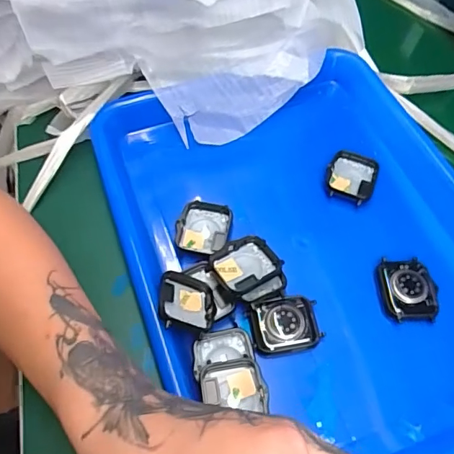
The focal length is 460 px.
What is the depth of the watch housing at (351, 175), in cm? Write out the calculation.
Edge pixels: (326, 168), (375, 185)
Real span ≈ 4.1 cm
Span in pixels = √((375 - 326)² + (185 - 168)²) = 52 px
Distance from the camera = focal length · real span / span in pixels = 460 · 4.1 / 52 = 36.3 cm
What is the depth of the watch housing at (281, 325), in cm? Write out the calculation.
Edge pixels: (251, 331), (315, 318)
Real span ≈ 4.4 cm
Span in pixels = √((315 - 251)² + (331 - 318)²) = 65 px
Distance from the camera = focal length · real span / span in pixels = 460 · 4.4 / 65 = 31.1 cm
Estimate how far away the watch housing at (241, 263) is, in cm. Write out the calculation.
Edge pixels: (218, 280), (272, 250)
Real span ≈ 4.3 cm
Span in pixels = √((272 - 218)² + (280 - 250)²) = 62 px
Distance from the camera = focal length · real span / span in pixels = 460 · 4.3 / 62 = 31.9 cm
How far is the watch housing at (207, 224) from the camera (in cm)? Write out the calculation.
Edge pixels: (175, 226), (231, 226)
Real span ≈ 4.2 cm
Span in pixels = 231 - 175 = 56 px
Distance from the camera = focal length · real span / span in pixels = 460 · 4.2 / 56 = 34.5 cm
